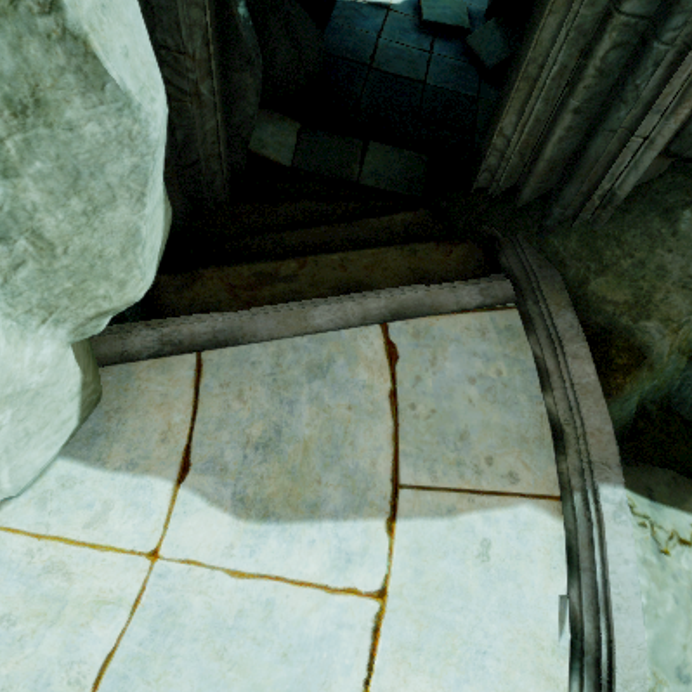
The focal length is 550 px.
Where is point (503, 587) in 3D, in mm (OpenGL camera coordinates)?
(1083, -1613, -3737)

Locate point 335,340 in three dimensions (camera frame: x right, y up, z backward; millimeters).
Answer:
(-54, 53, -4493)

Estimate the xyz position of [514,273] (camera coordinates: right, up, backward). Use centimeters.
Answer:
(157, 68, -491)

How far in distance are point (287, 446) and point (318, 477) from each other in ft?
1.03

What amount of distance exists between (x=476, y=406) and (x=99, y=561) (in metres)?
2.69

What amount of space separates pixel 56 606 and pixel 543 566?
301 cm

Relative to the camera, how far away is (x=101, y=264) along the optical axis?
8.87 feet

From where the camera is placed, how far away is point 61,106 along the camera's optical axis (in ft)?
6.55

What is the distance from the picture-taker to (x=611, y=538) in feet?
12.3

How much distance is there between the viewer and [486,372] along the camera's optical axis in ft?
14.7

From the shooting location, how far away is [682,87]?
3335 mm

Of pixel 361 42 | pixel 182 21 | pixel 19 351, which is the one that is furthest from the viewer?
pixel 361 42

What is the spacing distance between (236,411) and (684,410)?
13.8 ft

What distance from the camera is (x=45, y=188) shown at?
2.24 metres

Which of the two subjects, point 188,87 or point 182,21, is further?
point 188,87

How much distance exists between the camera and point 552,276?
15.7 feet

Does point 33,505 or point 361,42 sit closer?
point 33,505

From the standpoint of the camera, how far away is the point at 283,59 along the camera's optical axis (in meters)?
6.48

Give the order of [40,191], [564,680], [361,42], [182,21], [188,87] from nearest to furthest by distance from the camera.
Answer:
[40,191] → [564,680] → [182,21] → [188,87] → [361,42]

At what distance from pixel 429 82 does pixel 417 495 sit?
6169 mm

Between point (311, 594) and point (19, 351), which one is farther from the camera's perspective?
point (311, 594)

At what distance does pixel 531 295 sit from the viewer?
4.79 m

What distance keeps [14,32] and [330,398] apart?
2967 mm
